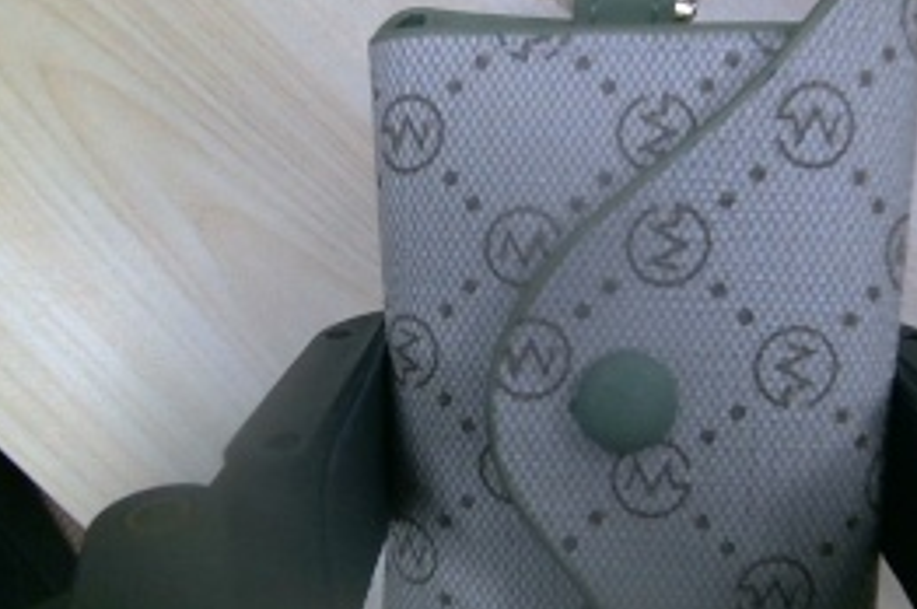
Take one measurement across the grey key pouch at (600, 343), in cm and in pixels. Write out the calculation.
Actual size ≈ 5.2 cm
Edge pixels: (390, 343), (894, 343)
Size in the image = 894 - 390 = 504 px
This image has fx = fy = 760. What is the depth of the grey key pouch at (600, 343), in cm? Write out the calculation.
Depth = focal length · actual size / size in the image = 760 · 5.2 / 504 = 7.8 cm
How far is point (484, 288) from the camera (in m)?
0.076
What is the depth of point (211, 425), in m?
0.162
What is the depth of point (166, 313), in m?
0.160
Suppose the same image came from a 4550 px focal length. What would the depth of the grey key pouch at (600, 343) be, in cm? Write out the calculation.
Depth = focal length · actual size / size in the image = 4550 · 5.2 / 504 = 46.9 cm
